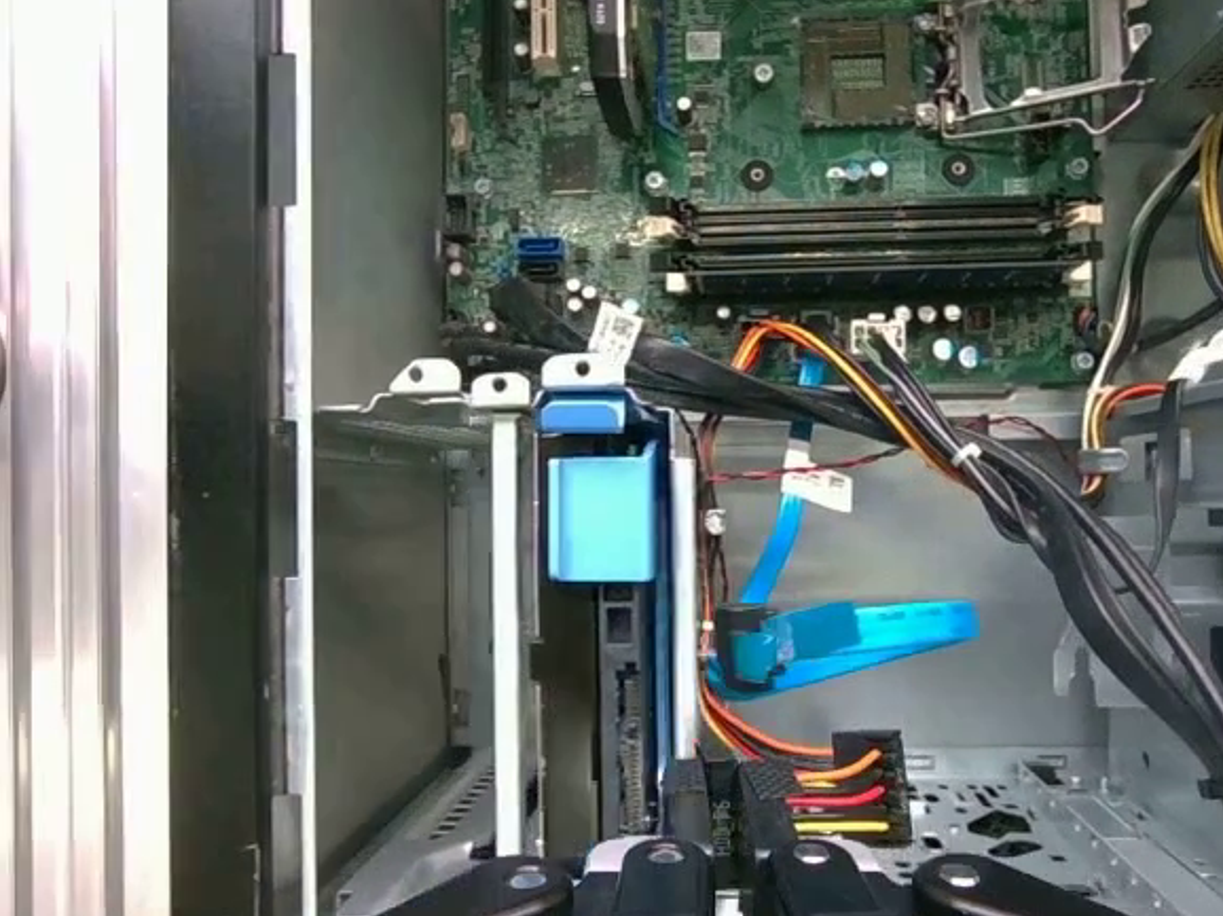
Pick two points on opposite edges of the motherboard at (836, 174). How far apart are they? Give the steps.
Real size ~ 24.3 cm
Opposite edges: (447, 174), (1094, 174)
Apparent size = 1094 - 447 = 647 px
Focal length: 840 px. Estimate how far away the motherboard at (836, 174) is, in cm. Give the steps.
Distance from the camera = focal length * real size / apparent size = 840 * 24.3 / 647 = 31.5 cm
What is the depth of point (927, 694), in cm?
32.8
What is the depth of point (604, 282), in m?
0.320
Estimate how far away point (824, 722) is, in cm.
33.1
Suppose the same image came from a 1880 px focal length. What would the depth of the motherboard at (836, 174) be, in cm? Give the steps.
Distance from the camera = focal length * real size / apparent size = 1880 * 24.3 / 647 = 70.6 cm
